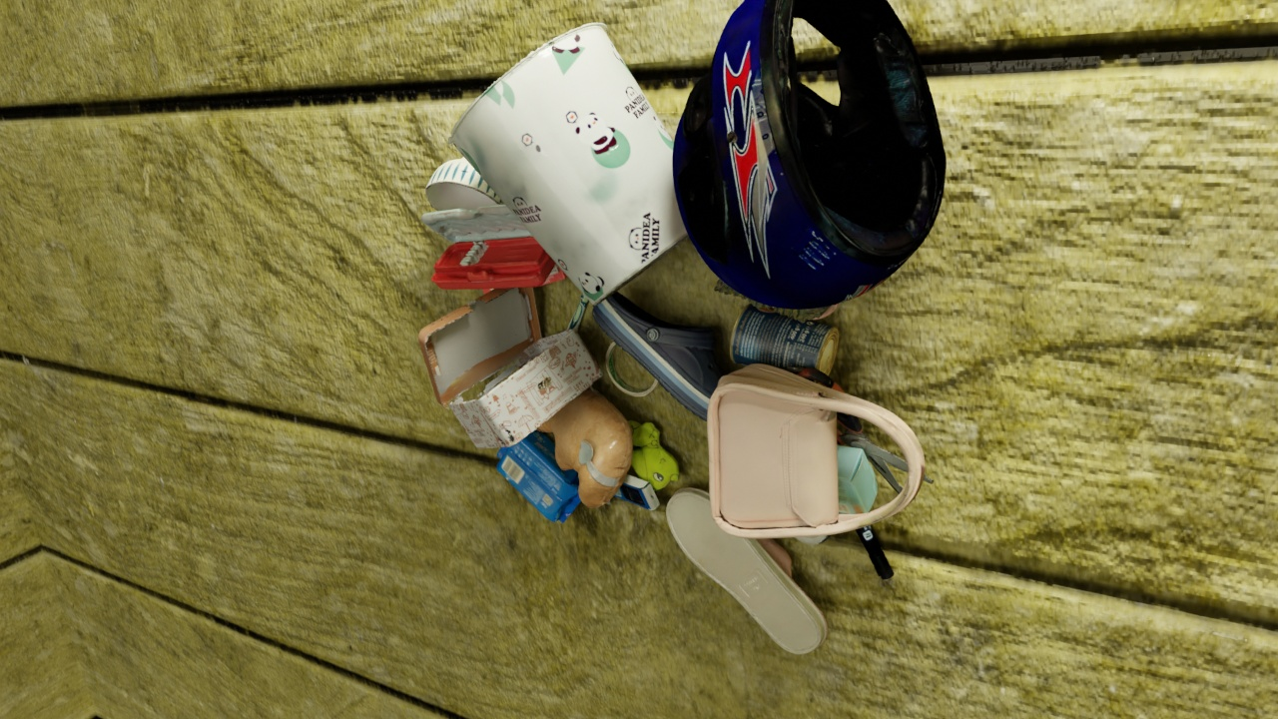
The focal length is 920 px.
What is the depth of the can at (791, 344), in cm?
108.5
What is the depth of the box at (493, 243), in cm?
122.5
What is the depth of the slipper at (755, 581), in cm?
123.1
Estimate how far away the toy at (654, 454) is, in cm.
127.5
